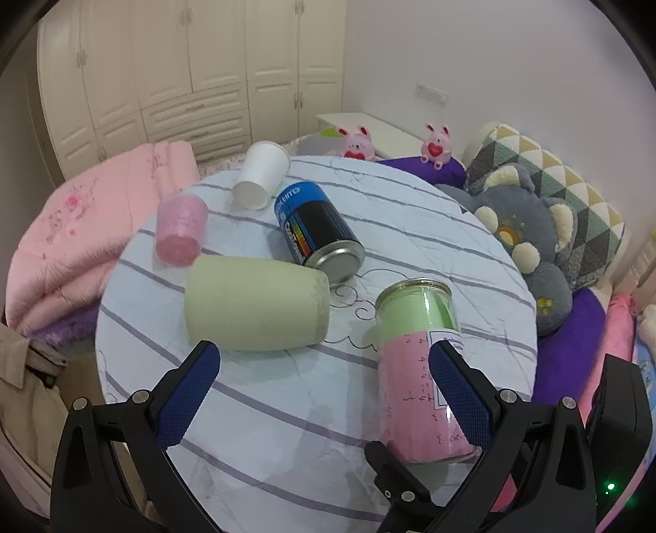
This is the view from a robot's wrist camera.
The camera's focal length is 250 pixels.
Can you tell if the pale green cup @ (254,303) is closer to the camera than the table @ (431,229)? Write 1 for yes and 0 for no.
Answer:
1
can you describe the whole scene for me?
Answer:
a round table with a white, striped top holds a few cups, a blue and black can and a clear container with pink and green on it. behind it are cream wardrobes, a folded pink quilt and a bed with purple bedding and a grey plush toy. two black gripper jaws reach in from the bottom of the view.
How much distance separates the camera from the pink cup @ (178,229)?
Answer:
About 236 millimetres.
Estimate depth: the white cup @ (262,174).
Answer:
About 308 millimetres.
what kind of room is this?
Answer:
a bedroom
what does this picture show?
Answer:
a gripper's view of cups and cans on a round striped table in a bedroom.
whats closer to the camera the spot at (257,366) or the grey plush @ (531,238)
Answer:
The spot at (257,366).
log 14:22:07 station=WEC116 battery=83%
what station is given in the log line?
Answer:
the station is WEC116.
